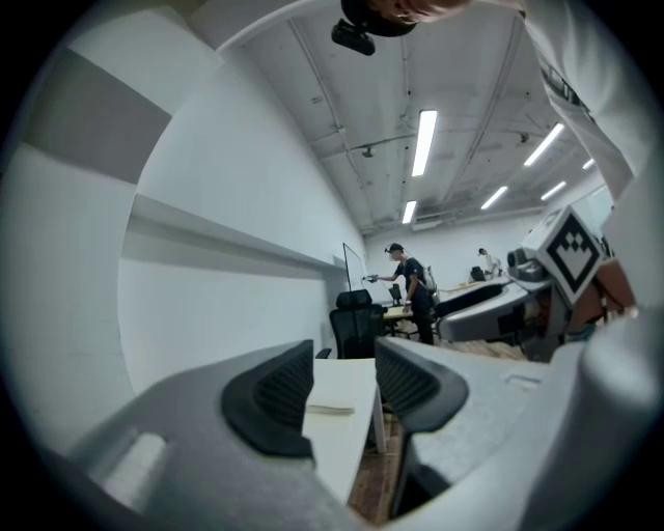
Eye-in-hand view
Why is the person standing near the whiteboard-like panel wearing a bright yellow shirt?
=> The shirt that person is wearing is dark, not bright yellow.
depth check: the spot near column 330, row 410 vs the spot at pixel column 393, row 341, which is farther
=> The spot near column 330, row 410.
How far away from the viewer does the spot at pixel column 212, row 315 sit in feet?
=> About 2 feet.
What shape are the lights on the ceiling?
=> Long, thin rectangles
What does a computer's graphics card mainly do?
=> It processes and produces the images shown on the screen.
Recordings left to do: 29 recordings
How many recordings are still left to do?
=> 29 recordings
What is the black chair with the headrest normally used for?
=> Sitting at a desk
